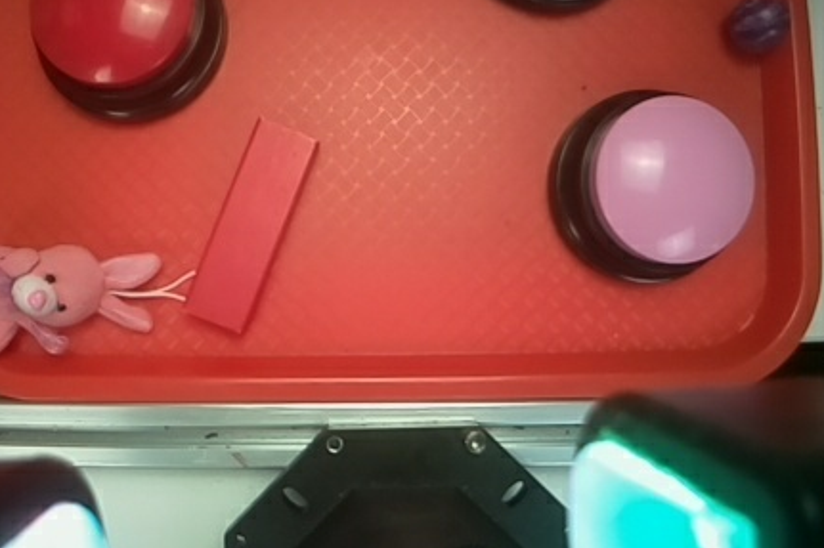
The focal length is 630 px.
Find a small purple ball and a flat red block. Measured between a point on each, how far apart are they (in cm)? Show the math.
Small purple ball: at (754, 23), depth ≈ 27.6 cm
Flat red block: at (255, 226), depth ≈ 27.2 cm
Gap in the image plane ≈ 24.5 cm
Depth gap = 27.6 − 27.2 = 0.4 cm
Total distance = √(gap in the image plane² + depth gap²) = √(24.5² + 0.4²) = 24.5 cm
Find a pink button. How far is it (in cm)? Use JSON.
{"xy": [664, 178], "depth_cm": 25.7}
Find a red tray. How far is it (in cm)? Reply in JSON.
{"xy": [379, 371], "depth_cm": 27.8}
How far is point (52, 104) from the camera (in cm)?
28.7
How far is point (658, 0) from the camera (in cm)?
29.1
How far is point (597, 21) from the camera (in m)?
0.290
